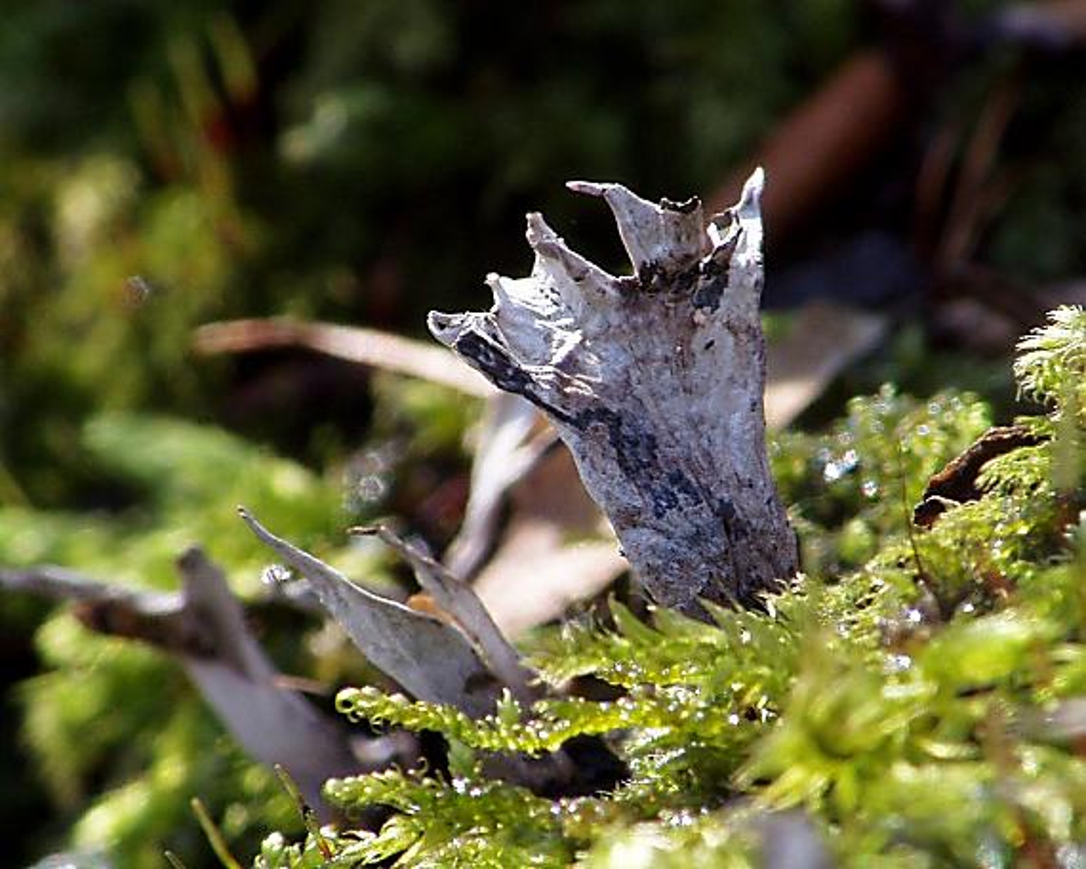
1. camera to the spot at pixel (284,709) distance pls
0.107 m.
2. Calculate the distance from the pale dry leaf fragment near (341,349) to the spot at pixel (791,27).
0.042 m.
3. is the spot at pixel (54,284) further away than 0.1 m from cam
Yes.
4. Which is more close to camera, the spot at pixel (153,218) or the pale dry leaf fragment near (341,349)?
The pale dry leaf fragment near (341,349).
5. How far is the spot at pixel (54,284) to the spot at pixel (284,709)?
0.081 m.
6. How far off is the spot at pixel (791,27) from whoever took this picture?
0.159 m.
